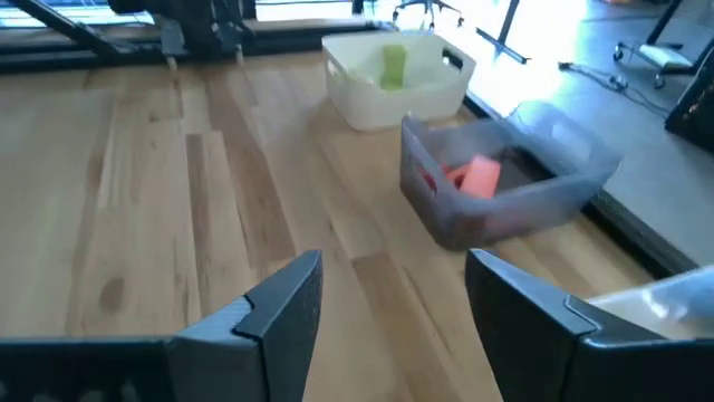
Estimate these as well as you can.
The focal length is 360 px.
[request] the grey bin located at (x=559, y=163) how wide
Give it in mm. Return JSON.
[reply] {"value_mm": 219}
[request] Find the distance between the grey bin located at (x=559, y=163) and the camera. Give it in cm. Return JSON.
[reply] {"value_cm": 42.2}
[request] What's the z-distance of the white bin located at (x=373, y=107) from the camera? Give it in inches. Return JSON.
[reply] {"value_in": 18.6}
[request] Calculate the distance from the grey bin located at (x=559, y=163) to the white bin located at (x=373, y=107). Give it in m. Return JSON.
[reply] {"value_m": 0.236}
